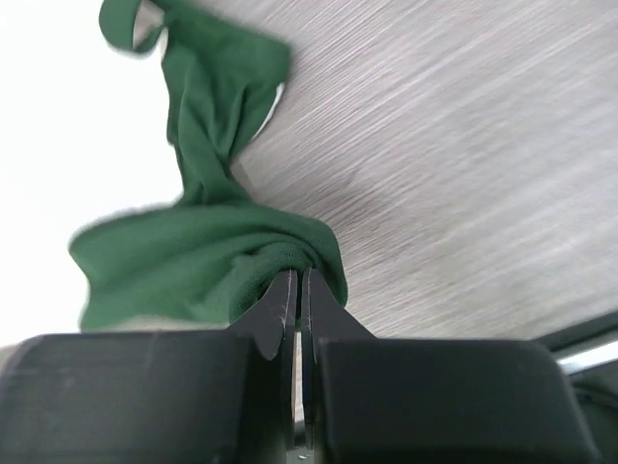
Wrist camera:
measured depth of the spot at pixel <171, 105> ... 0.29 m.
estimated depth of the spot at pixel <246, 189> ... 0.29 m.
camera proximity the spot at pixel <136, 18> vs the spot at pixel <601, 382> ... The spot at pixel <601, 382>.
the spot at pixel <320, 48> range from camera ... 0.26 m.
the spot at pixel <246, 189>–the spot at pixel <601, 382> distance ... 0.26 m.
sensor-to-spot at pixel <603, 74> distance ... 0.22 m.
